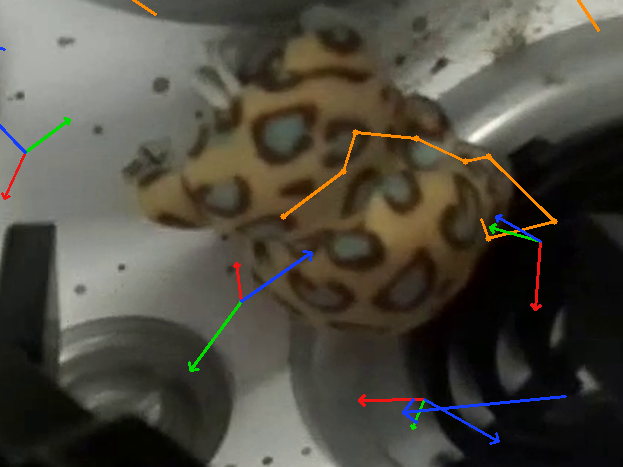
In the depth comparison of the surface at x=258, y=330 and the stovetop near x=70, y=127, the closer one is the stovetop near x=70, y=127.
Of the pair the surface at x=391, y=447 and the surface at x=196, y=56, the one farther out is the surface at x=391, y=447.
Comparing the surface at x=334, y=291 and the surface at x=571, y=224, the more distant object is the surface at x=571, y=224.
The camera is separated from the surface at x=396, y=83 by 20.3 cm.
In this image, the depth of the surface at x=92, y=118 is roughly 19.1 cm.
